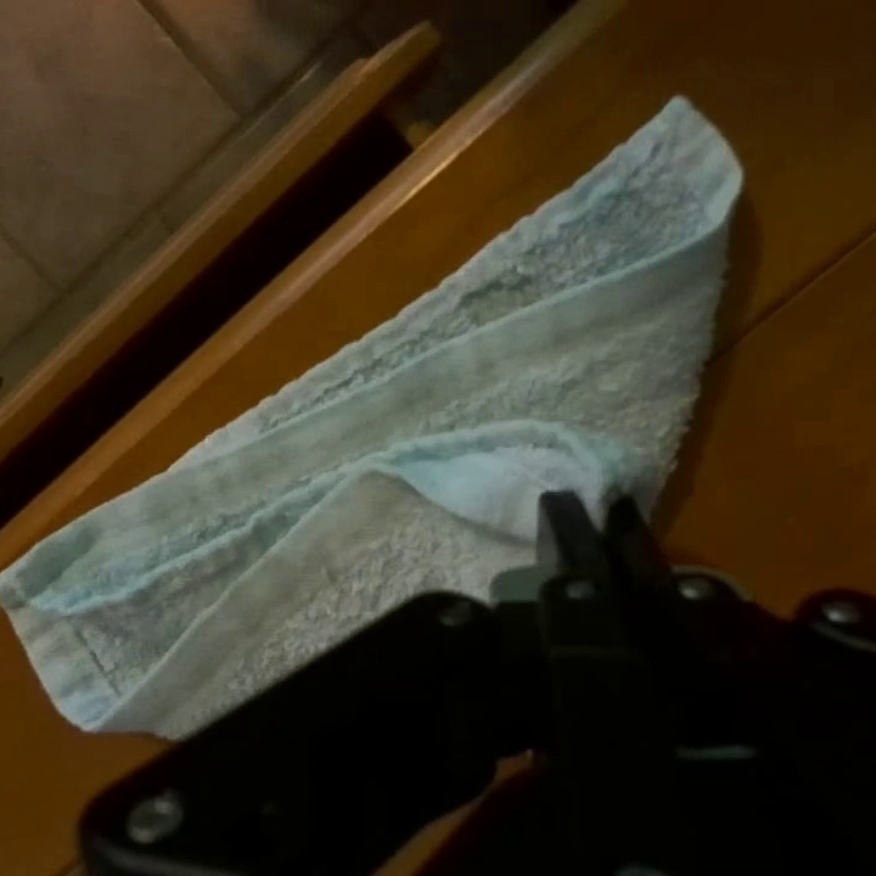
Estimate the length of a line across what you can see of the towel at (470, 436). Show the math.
True span ≈ 20.3 cm
Edges: (67, 718), (725, 258)
Span in the image = √((725 − 67)² + (718 − 258)²) = 803 px
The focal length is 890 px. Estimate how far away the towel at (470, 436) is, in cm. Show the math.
Distance from the camera = focal length × true span / span in the image = 890 × 20.3 / 803 = 22.5 cm
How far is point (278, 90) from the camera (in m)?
1.042
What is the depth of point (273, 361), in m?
0.232
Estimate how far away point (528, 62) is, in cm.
21.9
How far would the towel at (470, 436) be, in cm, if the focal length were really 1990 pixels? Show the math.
Distance from the camera = focal length × true span / span in the image = 1990 × 20.3 / 803 = 50.3 cm
